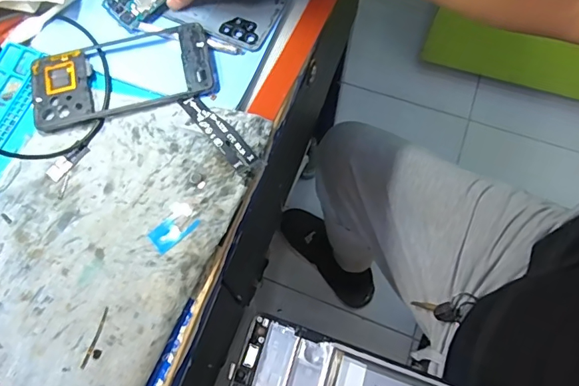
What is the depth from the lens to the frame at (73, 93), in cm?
40.4
